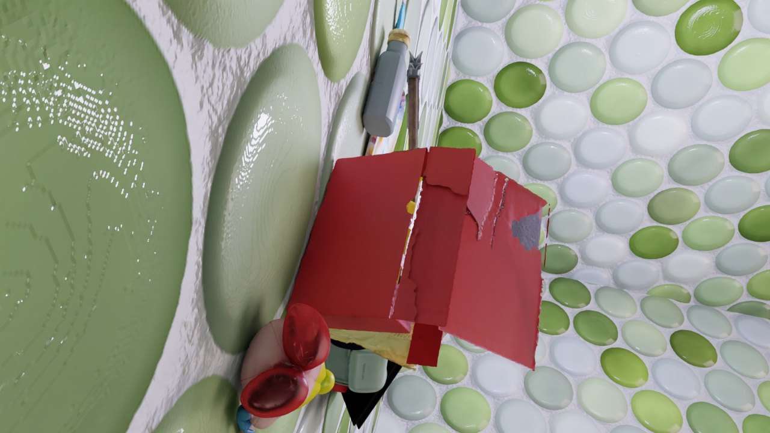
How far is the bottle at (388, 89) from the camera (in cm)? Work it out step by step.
Endpoints: (402, 29), (374, 136)
Real span ≈ 16.7 cm
Apparent span = √((402 - 374)² + (136 - 29)²) = 111 px
Focal length ≈ 550 px
Depth = focal length × real span / apparent span = 550 × 16.7 / 111 = 82.7 cm
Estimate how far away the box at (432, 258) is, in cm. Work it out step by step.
Endpoints: (289, 297), (541, 297)
Real span ≈ 27.5 cm
Apparent span = 541 - 289 = 252 px
Depth = focal length × real span / apparent span = 550 × 27.5 / 252 = 60.0 cm
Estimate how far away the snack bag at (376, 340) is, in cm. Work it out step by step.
Endpoints: (412, 201), (412, 369)
Real span ≈ 22.9 cm
Apparent span = 369 - 201 = 168 px
Depth = focal length × real span / apparent span = 550 × 22.9 / 168 = 75.0 cm
